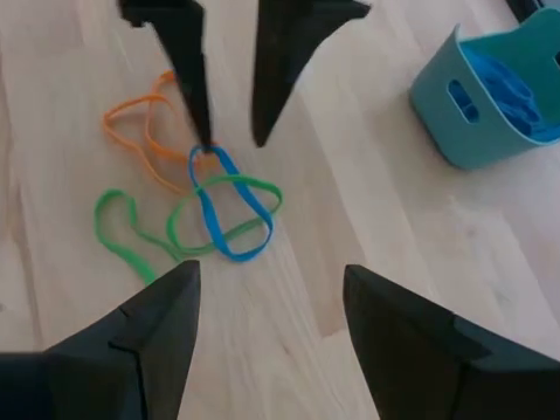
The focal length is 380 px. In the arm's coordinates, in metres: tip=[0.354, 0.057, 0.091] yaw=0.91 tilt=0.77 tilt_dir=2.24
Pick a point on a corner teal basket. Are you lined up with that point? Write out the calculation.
Corner teal basket: at (476, 143)
Spot straight below the gripper: (216, 315)
Offset right in the image ≈ 0.176 m
Offset up in the image ≈ 0.120 m
Image right, in the arm's axes = (cos(yaw), sin(yaw)) = (cos(0.91), sin(0.91)) = (0.614, 0.790)
Image up, in the arm's axes = (-sin(yaw), cos(yaw)) = (-0.790, 0.614)
Move = offset right × image right + offset up × image up = 0.176 × (0.614, 0.790) + 0.120 × (-0.790, 0.614) = (0.013, 0.213) m
Target = tip + move = (0.354, 0.057) + (0.013, 0.213) = (0.367, 0.270) m
Distance to move = √(0.013² + 0.213²) = 0.213 m
Lined up (within 0.02 m)? 0.213 ≥ 0.02, so no
